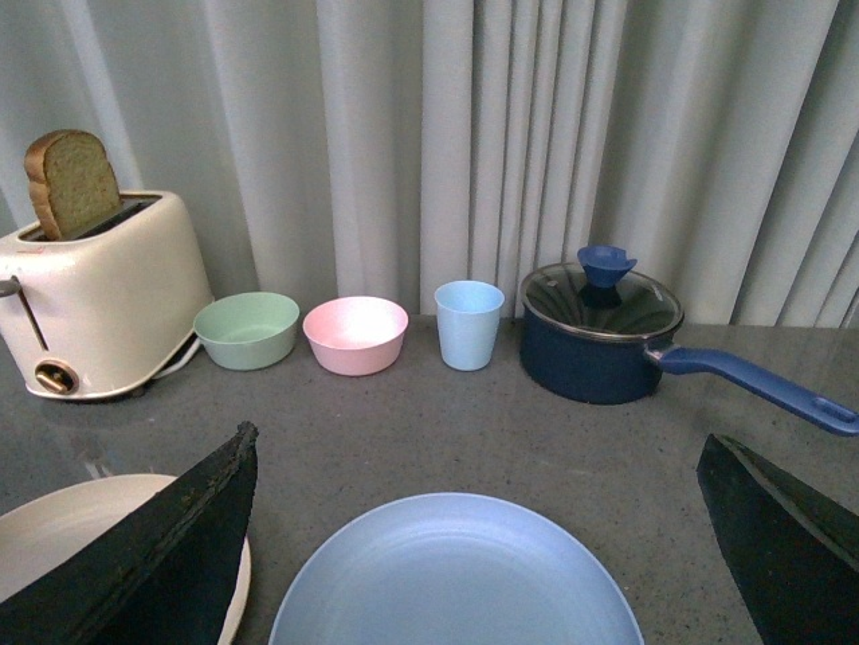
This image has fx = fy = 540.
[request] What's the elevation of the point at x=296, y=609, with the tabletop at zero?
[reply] Its height is 26 millimetres.
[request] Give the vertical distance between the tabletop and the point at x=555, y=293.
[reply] Its height is 88 millimetres.
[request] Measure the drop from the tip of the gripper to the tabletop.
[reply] The drop is 276 millimetres.
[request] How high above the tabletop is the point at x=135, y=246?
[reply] Its height is 144 millimetres.
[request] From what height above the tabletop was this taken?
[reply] The camera is at 347 millimetres.
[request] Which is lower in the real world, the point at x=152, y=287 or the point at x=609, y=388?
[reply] It's the point at x=609, y=388.
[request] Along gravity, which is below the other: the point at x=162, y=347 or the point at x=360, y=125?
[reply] The point at x=162, y=347 is lower.
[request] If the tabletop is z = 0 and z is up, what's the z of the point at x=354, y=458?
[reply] It's 0 millimetres up.
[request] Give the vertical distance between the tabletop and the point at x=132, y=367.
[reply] It's 39 millimetres up.
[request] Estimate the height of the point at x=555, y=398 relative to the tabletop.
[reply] It's 0 millimetres up.
